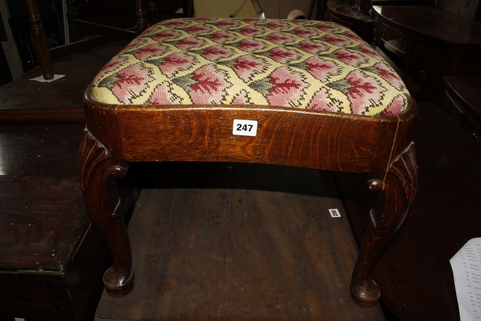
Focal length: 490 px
As the crow flies, the upholstered stool seat at x=249, y=117 to the turned wooden leg at x=107, y=210 is 0.293 m.
The spot at x=480, y=197 appears at a camera distance of 1.133 m.
Going straight from the spot at x=356, y=106 to the spot at x=20, y=213 covers 0.685 m.
The camera's distance to the upholstered stool seat at x=249, y=117 comes out to 0.744 m.
The depth offset of the spot at x=20, y=213 relative to the spot at x=356, y=106 is 0.241 m.
The turned wooden leg at x=107, y=210 sits 0.823 m from the camera.
From the viewpoint of this photo, the spot at x=240, y=208 is 1.233 m away.
